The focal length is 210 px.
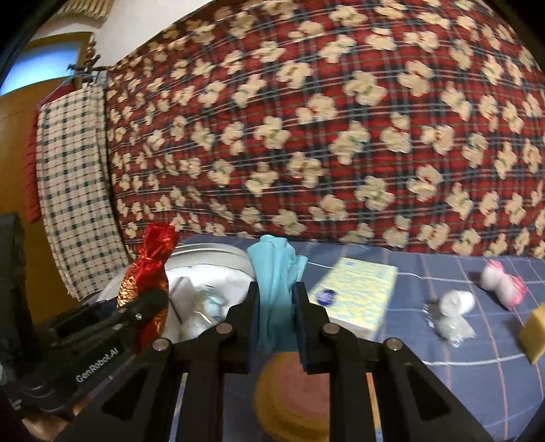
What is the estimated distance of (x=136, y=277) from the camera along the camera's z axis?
0.137m

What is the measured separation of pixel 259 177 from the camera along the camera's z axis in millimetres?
456

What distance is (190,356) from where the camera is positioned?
66 mm

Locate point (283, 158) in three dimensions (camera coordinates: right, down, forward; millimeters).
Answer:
(18, -157, 412)

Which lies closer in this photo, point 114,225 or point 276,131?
point 276,131

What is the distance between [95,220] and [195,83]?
730mm

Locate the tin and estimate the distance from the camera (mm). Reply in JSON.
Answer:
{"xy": [211, 253], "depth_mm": 399}

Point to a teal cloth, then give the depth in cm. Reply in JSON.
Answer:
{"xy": [276, 282], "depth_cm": 12.2}

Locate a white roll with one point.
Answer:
(456, 303)

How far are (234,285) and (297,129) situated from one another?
319mm

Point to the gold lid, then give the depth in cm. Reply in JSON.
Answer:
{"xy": [290, 398], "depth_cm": 12.2}

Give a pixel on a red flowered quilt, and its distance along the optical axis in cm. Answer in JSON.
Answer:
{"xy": [307, 136], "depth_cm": 37.3}

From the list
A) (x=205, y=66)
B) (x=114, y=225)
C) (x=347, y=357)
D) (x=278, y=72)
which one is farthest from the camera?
(x=114, y=225)

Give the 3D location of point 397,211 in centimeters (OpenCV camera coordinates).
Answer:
(25.1, -4.6, 37.4)

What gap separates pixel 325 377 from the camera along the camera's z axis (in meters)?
0.136

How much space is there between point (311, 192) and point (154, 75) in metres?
0.667

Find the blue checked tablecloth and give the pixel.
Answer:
(443, 374)

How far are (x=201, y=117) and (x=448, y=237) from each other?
0.656 m

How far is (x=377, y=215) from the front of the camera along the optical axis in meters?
0.394

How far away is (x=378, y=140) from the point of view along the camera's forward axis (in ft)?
1.070

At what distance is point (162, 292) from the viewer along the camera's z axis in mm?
153

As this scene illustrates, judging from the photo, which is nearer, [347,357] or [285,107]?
[347,357]

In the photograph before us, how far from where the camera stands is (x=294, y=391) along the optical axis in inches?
5.03
